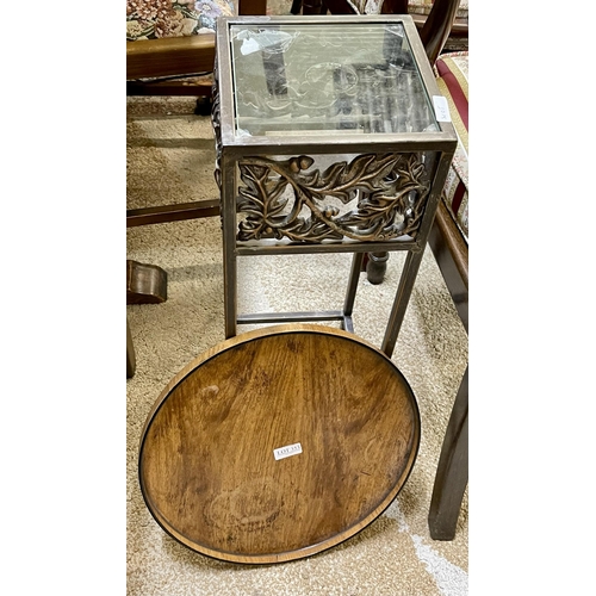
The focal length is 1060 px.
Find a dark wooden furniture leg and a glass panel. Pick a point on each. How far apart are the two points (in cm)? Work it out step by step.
Dark wooden furniture leg: pixel (451, 471), depth ≈ 154.3 cm
Glass panel: pixel (328, 80), depth ≈ 139.0 cm
Difference across the image ≈ 56.6 cm
Depth difference = 154.3 - 139.0 = 15.3 cm
Total distance = sqrt(difference across the image^2 + depth difference^2) = sqrt(56.6^2 + 15.3^2) = 58.6 cm
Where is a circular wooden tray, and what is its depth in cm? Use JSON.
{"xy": [279, 444], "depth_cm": 152.2}
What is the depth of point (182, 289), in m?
2.01
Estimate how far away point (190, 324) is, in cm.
193.3
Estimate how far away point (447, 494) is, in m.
1.58
